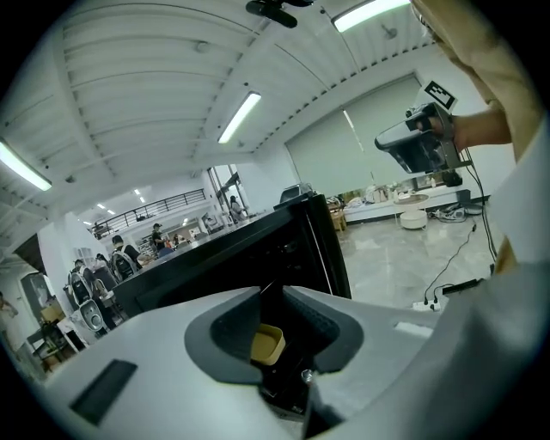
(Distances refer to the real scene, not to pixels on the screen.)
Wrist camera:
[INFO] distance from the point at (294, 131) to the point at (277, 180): 1.4 m
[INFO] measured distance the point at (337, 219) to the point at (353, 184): 1.0 m
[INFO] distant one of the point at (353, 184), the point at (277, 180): the point at (277, 180)
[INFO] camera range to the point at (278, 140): 3.1 m
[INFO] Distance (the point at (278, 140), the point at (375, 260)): 3.4 m
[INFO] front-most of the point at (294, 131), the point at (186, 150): the point at (186, 150)
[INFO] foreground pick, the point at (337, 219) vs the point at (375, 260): the point at (375, 260)
